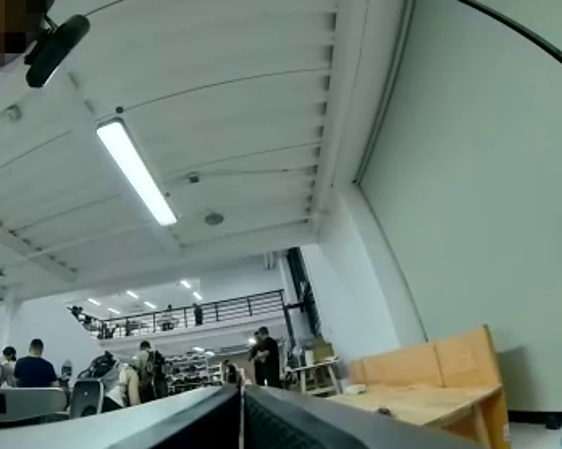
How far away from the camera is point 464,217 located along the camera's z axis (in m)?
1.269

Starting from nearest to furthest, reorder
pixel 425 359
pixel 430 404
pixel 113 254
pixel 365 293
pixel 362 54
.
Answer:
pixel 430 404 < pixel 425 359 < pixel 362 54 < pixel 365 293 < pixel 113 254

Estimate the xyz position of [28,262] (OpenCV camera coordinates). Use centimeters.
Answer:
(-363.6, 39.3, 240.0)

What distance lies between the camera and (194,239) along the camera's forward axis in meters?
3.236

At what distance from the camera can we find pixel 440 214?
4.798ft

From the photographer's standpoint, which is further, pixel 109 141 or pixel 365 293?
pixel 365 293

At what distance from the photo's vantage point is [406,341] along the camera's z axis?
1668 millimetres

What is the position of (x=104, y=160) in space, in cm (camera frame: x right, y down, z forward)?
(-150.4, -61.8, 180.1)

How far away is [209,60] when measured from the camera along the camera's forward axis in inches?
60.36

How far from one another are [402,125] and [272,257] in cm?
366.9

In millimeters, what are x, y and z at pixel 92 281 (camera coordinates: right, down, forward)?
(-2861, 793, 2981)

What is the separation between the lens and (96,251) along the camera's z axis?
2.813 m

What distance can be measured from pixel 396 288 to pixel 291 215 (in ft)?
5.811

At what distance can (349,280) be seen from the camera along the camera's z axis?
2553 millimetres

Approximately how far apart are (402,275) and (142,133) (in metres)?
2.436

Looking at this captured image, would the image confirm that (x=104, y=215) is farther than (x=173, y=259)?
No

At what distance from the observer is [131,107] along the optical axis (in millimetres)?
1589

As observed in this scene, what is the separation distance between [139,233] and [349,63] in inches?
112.42

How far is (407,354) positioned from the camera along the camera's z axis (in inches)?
58.95

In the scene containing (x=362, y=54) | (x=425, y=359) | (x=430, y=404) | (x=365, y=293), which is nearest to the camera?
(x=430, y=404)

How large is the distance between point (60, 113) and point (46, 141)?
323mm

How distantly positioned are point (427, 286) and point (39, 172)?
340.9 centimetres

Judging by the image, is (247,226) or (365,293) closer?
(365,293)
